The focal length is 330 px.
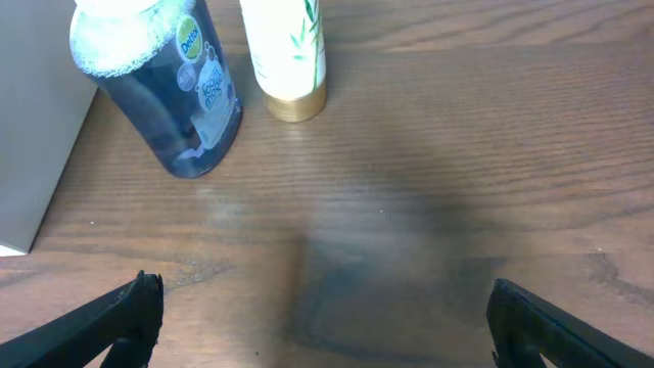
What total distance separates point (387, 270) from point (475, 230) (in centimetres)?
5.8

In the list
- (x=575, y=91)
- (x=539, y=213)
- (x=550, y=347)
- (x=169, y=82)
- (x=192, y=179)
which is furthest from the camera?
(x=575, y=91)

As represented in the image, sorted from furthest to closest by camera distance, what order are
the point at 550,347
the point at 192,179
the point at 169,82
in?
1. the point at 192,179
2. the point at 169,82
3. the point at 550,347

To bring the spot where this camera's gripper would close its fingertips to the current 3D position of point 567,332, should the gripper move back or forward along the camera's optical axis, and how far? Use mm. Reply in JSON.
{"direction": "back", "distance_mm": 30}

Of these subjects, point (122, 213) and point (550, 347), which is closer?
point (550, 347)

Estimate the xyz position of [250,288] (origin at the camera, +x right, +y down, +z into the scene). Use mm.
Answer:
(-41, 59, 184)

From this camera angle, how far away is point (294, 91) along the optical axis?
21.8 centimetres

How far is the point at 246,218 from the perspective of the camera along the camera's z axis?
0.206 meters

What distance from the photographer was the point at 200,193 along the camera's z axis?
21.6 cm

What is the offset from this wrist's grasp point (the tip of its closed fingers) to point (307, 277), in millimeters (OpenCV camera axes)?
(-9, 18, 91)

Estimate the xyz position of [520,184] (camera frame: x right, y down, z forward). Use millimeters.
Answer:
(124, 1, 208)

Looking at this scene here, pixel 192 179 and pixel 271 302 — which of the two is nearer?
pixel 271 302

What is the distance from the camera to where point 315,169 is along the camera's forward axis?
0.727ft

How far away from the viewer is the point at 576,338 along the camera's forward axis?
0.062 meters

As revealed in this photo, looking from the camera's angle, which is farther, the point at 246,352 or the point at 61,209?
the point at 61,209

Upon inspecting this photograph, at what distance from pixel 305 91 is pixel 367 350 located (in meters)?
0.159

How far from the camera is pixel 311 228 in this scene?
200 mm

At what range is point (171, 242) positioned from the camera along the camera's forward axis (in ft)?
0.657

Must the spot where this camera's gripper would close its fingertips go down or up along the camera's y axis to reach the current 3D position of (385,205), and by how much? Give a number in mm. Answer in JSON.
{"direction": "up", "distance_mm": 20}

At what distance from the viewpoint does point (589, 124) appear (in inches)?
9.02

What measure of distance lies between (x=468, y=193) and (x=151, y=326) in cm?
18.3

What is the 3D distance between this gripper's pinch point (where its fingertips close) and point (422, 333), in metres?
0.099

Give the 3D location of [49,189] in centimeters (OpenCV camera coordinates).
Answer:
(-18.3, 0.5, 21.9)

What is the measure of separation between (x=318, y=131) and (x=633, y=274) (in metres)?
0.201

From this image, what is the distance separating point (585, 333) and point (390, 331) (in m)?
0.117

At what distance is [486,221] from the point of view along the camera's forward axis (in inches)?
7.76

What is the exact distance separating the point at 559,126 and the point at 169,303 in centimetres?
27.6
